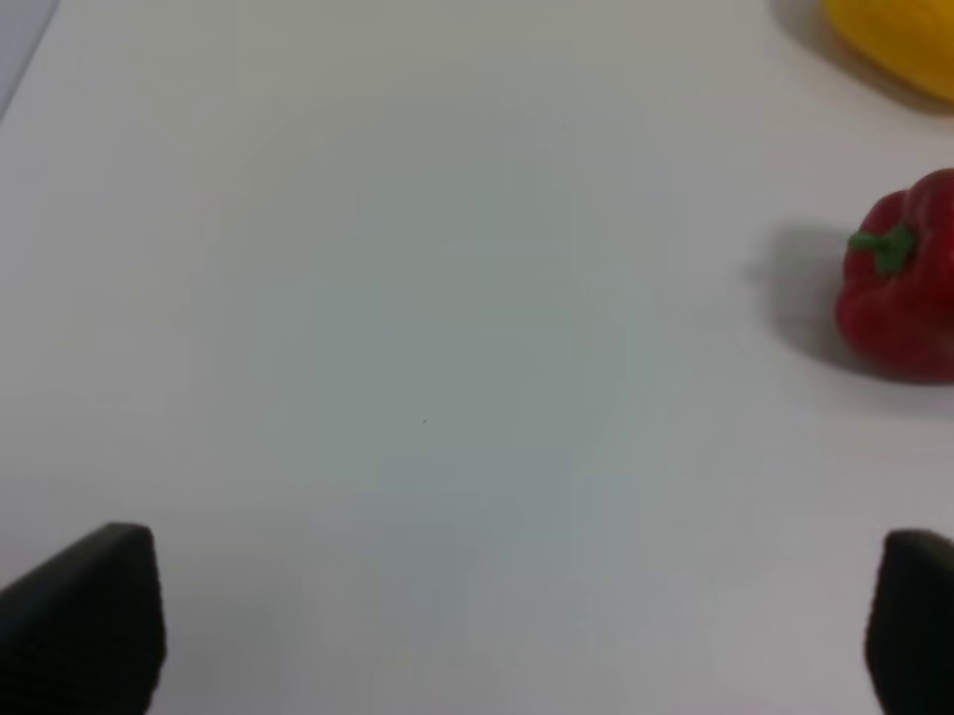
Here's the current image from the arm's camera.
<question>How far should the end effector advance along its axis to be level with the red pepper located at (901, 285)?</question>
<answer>0.233 meters from the fingertips.</answer>
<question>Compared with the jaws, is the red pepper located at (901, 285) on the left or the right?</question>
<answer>Looks like right.</answer>
